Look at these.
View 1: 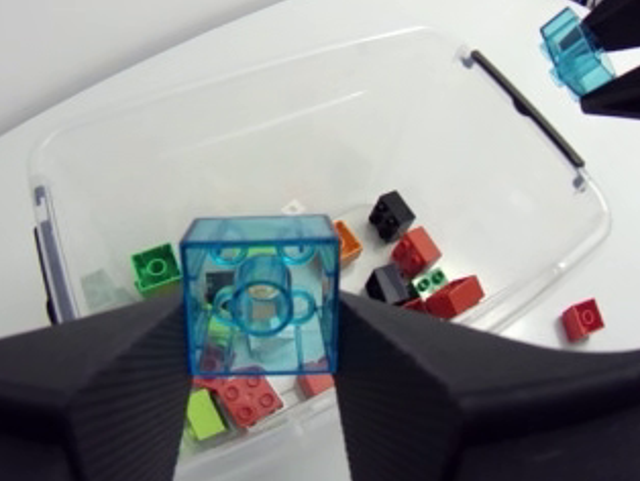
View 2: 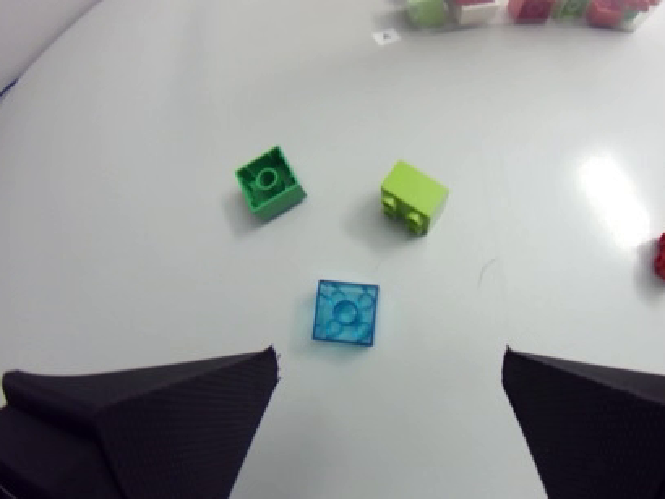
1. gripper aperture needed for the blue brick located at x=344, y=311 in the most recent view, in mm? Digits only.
31
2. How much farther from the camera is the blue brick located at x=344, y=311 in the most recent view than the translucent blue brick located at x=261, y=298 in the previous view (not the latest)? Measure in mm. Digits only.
100
